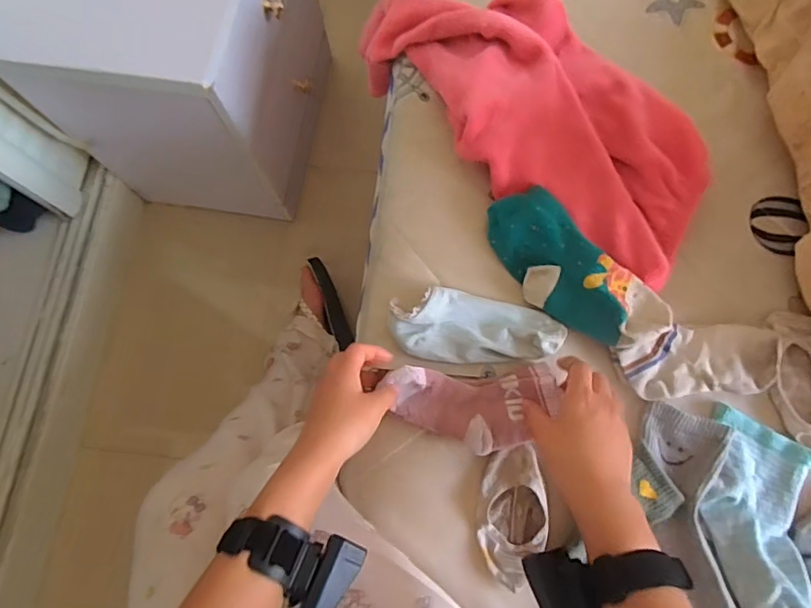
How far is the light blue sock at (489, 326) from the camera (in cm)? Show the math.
Edge pixels: (388, 313), (561, 347)
Physical span ~ 17.5 cm
Apparent span = sqrt((561 - 388)**2 + (347 - 313)**2) = 176 px
Focal length ~ 530 px
Distance = focal length * physical span / apparent span = 530 * 17.5 / 176 = 52.7 cm
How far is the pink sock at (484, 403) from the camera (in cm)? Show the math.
Edge pixels: (382, 381), (565, 376)
Physical span ~ 17.5 cm
Apparent span = sqrt((565 - 382)**2 + (381 - 376)**2) = 183 px
Distance = focal length * physical span / apparent span = 530 * 17.5 / 183 = 50.7 cm
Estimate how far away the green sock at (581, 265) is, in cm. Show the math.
Edge pixels: (489, 206), (621, 335)
Physical span ~ 18.3 cm
Apparent span = sqrt((621 - 489)**2 + (335 - 206)**2) = 185 px
Distance = focal length * physical span / apparent span = 530 * 18.3 / 185 = 52.4 cm
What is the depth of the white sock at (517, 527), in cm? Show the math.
Edge pixels: (528, 442), (514, 592)
Physical span ~ 14.0 cm
Apparent span = sqrt((528 - 514)**2 + (592 - 442)**2) = 151 px
Distance = focal length * physical span / apparent span = 530 * 14.0 / 151 = 49.1 cm
